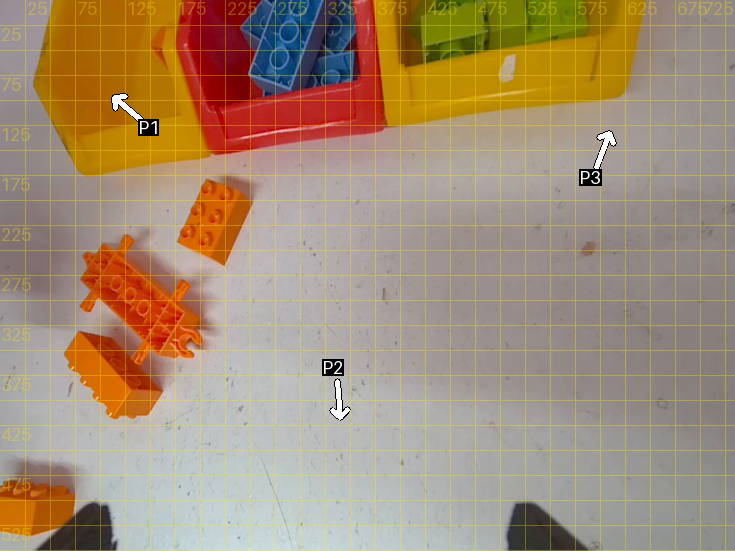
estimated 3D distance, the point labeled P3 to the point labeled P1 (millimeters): 360
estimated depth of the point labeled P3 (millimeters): 263
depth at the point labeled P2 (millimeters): 249
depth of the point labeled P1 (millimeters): 336
